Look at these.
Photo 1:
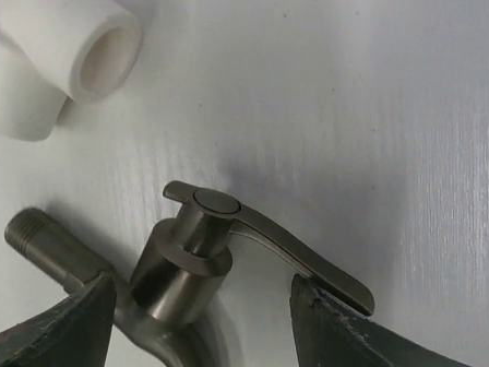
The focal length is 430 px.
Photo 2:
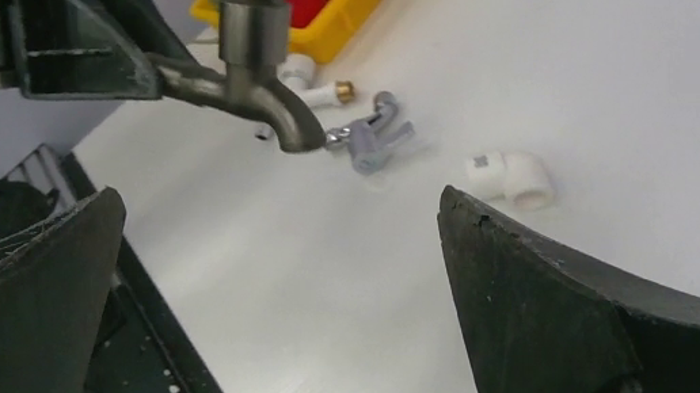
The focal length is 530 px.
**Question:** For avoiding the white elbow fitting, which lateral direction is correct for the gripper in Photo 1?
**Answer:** Right

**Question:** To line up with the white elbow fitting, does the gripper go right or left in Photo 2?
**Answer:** Right

